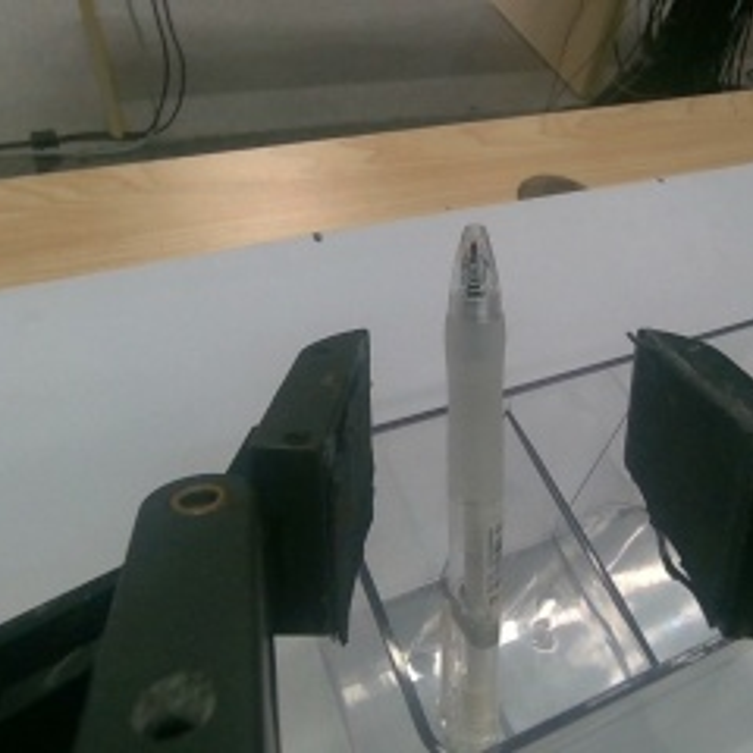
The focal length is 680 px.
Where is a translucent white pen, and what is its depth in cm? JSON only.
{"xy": [475, 331], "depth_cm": 12.2}
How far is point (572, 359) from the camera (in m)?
0.291
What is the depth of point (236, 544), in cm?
6.6
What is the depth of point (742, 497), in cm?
7.7
